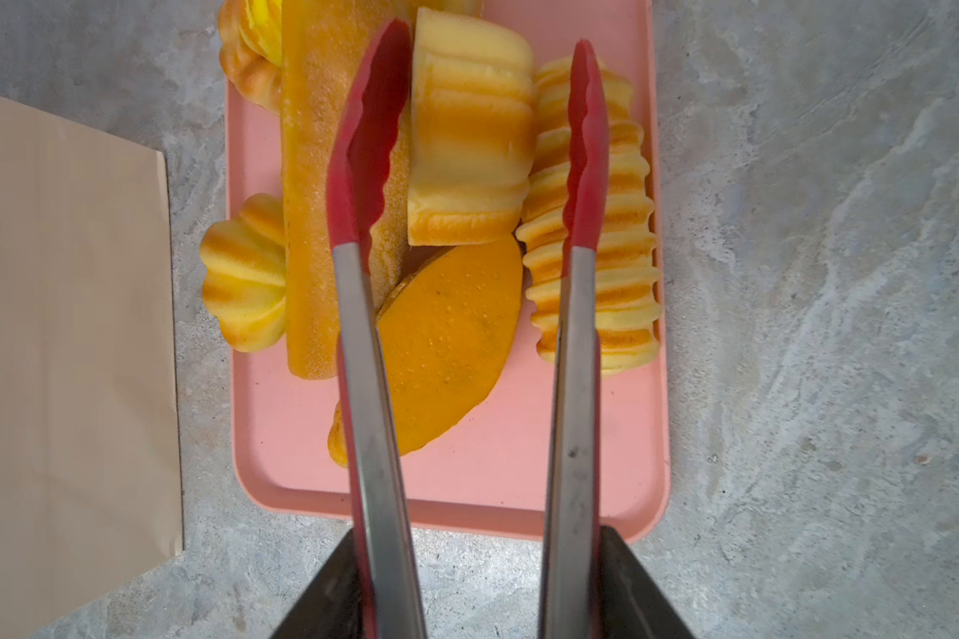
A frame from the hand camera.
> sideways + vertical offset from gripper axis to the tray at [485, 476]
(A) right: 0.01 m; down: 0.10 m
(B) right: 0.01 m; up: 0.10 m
(A)
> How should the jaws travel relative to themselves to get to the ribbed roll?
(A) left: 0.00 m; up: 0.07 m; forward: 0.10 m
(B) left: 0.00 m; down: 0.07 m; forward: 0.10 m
(A)
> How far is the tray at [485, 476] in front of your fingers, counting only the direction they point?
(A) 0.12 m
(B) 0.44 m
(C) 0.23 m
(A)
